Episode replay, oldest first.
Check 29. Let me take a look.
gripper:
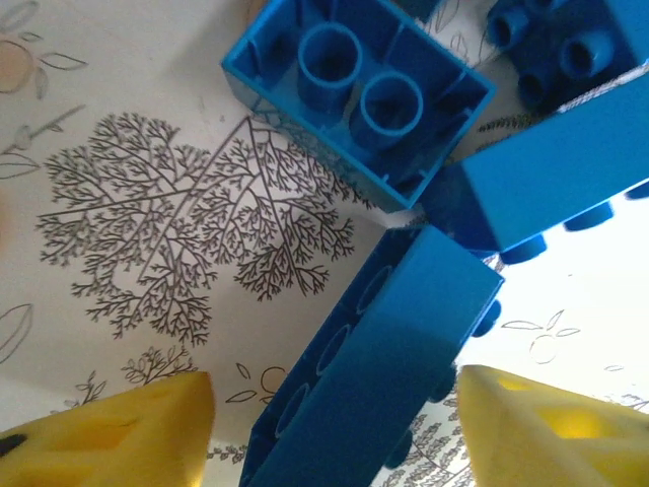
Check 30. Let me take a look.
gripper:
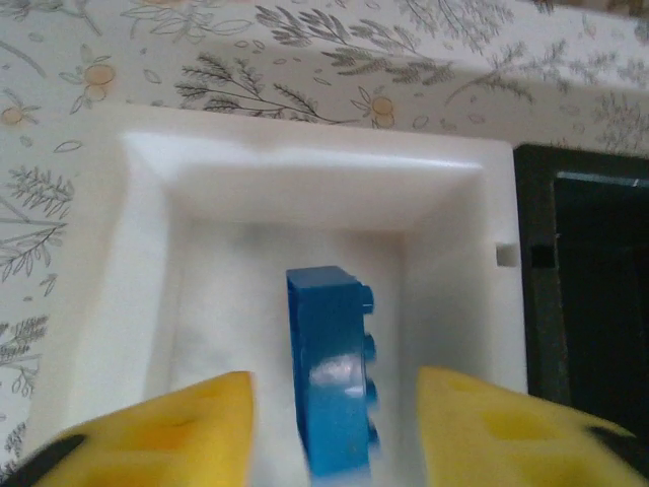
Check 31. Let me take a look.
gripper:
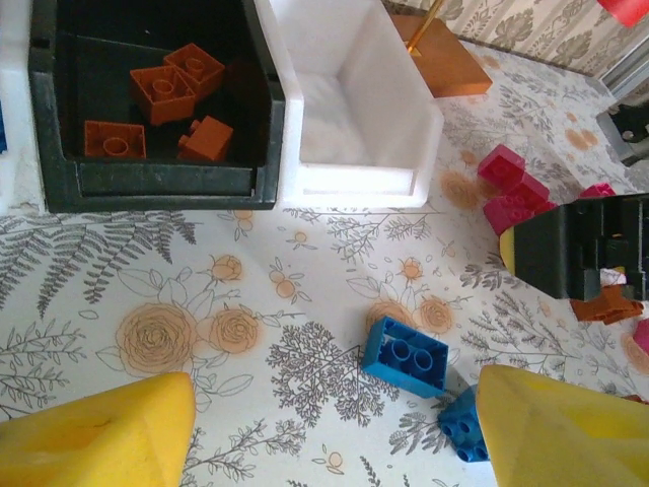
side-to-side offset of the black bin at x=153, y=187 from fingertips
Around 97 mm left.
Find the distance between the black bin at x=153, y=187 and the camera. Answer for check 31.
213 mm or so.
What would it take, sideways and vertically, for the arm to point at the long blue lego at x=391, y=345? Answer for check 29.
Just 10 mm right and 24 mm up.
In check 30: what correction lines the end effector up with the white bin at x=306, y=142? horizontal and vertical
Correction is 8 mm left and 49 mm up.
